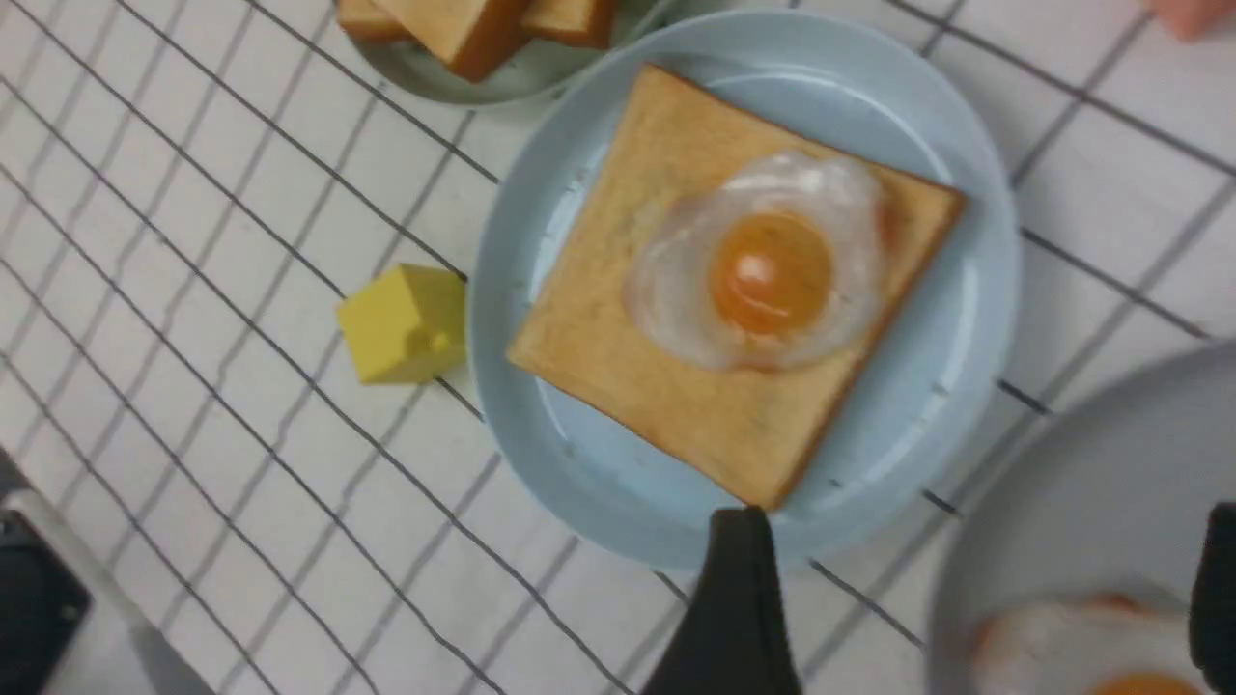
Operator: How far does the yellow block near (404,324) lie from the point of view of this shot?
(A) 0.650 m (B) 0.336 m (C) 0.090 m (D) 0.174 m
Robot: (B) 0.336 m
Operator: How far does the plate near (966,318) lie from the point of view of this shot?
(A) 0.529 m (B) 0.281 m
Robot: (B) 0.281 m
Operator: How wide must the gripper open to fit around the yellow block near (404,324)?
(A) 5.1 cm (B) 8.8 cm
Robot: (A) 5.1 cm
